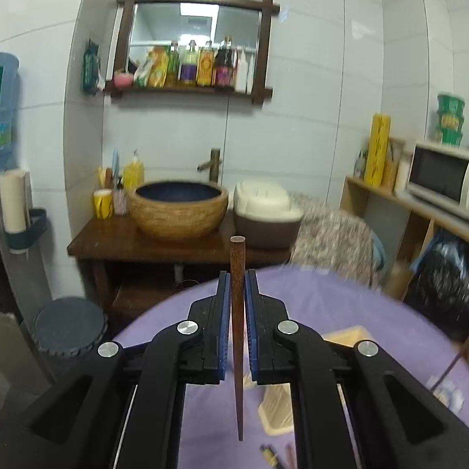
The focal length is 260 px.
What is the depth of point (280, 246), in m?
0.876
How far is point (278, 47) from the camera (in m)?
1.068
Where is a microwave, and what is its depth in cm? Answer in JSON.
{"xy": [457, 180], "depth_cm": 71.3}
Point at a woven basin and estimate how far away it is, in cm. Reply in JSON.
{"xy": [175, 210], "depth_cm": 80.0}
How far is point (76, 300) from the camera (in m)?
0.833
